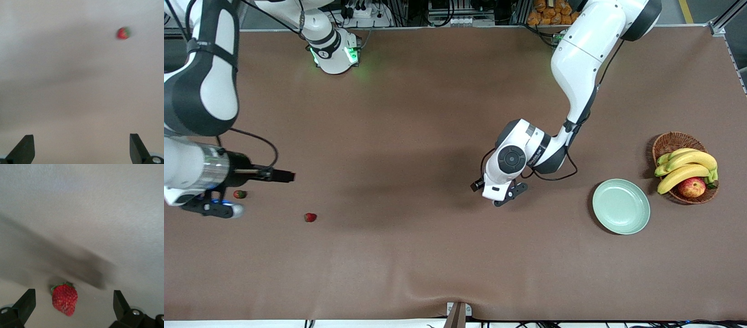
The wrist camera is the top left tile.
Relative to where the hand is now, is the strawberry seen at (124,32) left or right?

Right.

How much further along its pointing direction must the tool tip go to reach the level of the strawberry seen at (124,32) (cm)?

29.7 centimeters.

